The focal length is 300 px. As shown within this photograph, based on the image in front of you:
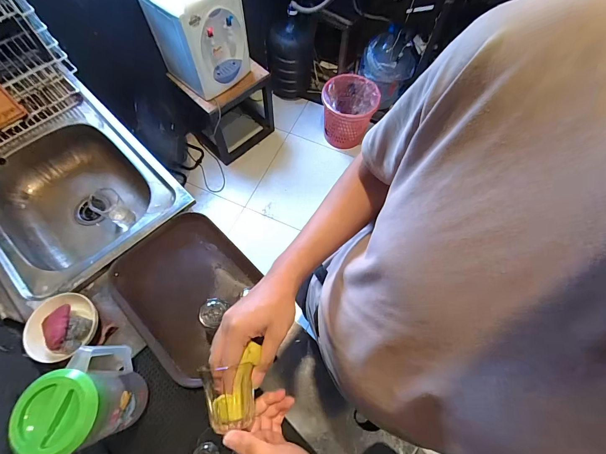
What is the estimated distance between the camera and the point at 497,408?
222mm

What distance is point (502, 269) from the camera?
206 millimetres

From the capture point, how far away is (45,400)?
1.540 ft

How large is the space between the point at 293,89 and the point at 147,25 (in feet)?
2.867

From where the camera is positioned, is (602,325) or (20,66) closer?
(602,325)

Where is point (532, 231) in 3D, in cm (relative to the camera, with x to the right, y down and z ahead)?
(14.4, 0.3, 19.1)

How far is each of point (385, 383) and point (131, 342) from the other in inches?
25.03

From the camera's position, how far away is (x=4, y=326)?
655 mm

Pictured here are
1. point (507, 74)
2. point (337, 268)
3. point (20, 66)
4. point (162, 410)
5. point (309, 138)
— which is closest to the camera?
point (507, 74)

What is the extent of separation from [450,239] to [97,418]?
1.978 feet

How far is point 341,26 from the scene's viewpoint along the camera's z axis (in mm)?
1701

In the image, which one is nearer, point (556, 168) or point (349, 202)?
point (556, 168)

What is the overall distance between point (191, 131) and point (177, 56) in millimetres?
463

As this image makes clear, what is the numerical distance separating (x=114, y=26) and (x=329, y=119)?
1.013 meters

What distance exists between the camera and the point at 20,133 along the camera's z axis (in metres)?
0.926

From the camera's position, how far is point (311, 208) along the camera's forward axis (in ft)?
5.576

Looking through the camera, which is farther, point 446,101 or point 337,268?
point 337,268

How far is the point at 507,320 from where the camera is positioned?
0.681 feet

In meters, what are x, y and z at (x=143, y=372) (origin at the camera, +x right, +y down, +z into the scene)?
(-0.368, 0.335, 0.700)

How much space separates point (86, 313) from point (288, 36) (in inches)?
61.96

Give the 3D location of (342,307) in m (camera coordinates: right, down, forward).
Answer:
(0.051, 0.103, 0.390)

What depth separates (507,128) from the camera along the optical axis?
0.198 meters

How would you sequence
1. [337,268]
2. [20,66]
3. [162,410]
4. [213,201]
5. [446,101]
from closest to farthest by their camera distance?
[446,101] → [337,268] → [162,410] → [20,66] → [213,201]
